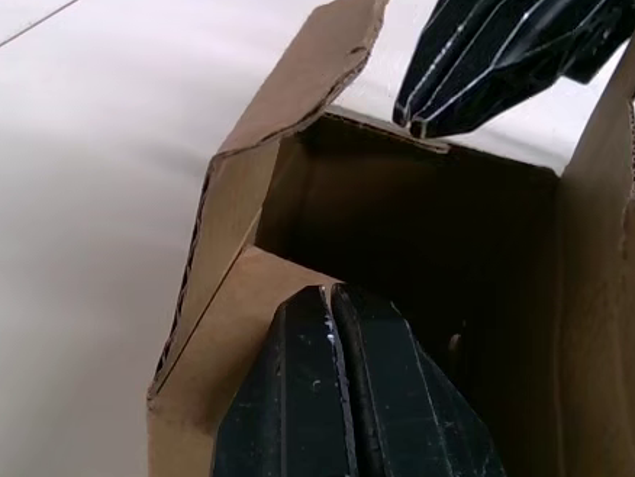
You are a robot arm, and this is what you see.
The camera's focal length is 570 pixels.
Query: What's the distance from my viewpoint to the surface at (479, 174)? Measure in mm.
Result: I'd say 130 millimeters.
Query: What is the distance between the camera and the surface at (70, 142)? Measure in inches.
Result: 7.7 inches.
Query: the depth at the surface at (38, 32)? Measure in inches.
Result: It's about 9.3 inches away.
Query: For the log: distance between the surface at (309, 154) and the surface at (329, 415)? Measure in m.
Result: They're about 0.082 meters apart.
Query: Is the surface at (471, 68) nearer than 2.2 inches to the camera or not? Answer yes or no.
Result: no
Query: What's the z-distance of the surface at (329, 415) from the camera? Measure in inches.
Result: It's about 2.4 inches away.
